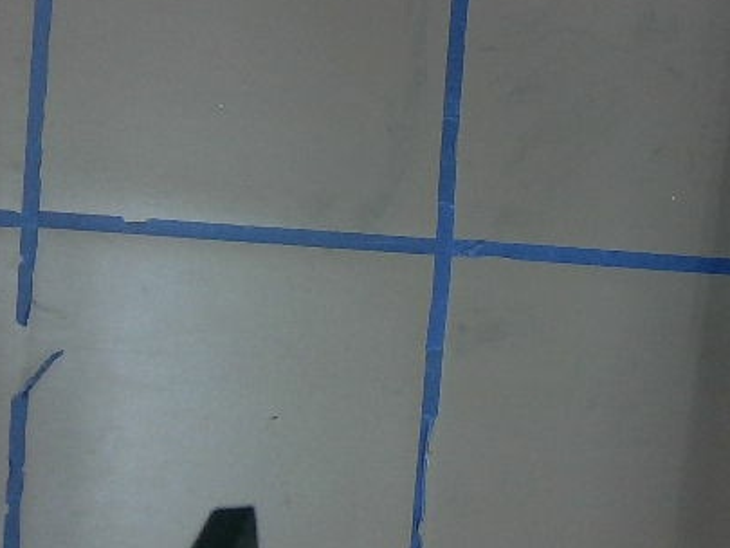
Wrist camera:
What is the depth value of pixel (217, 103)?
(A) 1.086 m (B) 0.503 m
(B) 0.503 m
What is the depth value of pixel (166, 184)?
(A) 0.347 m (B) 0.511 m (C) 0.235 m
(B) 0.511 m
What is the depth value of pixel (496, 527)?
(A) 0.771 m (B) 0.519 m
(B) 0.519 m
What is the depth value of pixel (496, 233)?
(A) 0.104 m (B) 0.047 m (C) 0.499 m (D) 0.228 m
(C) 0.499 m
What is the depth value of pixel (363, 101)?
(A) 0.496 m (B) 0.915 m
(A) 0.496 m
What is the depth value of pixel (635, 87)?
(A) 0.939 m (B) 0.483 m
(B) 0.483 m
